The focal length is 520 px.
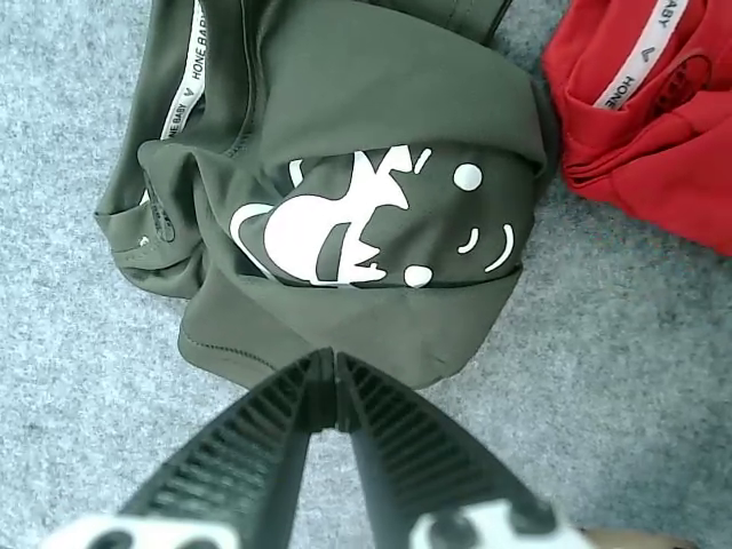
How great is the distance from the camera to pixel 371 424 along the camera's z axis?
103 mm

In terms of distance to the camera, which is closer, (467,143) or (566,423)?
(467,143)

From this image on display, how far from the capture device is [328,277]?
19.9 centimetres

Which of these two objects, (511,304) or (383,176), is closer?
(383,176)

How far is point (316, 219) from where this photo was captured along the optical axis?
0.19 meters

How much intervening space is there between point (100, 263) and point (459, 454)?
0.748 feet

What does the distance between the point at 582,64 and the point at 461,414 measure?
15.6 centimetres

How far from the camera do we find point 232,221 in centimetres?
19.5

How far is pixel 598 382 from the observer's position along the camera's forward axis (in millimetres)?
232

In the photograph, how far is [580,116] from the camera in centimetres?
18.8

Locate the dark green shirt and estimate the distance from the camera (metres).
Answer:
(366, 116), 0.188 metres

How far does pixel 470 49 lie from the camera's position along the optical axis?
18.6 centimetres

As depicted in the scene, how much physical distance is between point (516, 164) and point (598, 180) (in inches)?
1.57

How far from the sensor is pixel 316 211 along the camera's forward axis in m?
0.19

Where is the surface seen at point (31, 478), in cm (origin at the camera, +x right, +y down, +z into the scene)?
(-18.4, 11.2, 28.5)

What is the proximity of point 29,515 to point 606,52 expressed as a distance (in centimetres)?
36.5

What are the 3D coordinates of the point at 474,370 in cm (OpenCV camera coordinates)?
(5.1, 4.4, 23.9)

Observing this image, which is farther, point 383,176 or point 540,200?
point 540,200
